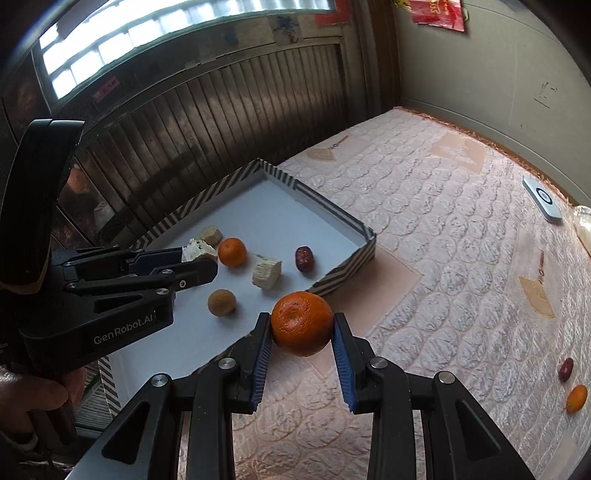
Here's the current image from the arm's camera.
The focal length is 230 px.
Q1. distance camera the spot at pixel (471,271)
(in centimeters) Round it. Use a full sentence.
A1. The camera sees the spot at pixel (471,271) at a depth of 19 cm.

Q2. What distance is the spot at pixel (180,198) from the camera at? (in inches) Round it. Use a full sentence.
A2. The z-distance from the camera to the spot at pixel (180,198) is 15 in.

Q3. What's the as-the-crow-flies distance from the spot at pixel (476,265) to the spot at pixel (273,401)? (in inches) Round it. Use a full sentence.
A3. The real-world distance between the spot at pixel (476,265) and the spot at pixel (273,401) is approximately 10 in.

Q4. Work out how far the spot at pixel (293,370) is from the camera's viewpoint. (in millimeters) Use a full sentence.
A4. The estimated depth of the spot at pixel (293,370) from the camera is 179 mm.

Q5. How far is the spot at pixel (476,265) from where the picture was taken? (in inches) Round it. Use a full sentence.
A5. Measured from the camera, the spot at pixel (476,265) is 8 in away.

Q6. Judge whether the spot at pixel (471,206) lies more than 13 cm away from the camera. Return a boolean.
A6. True

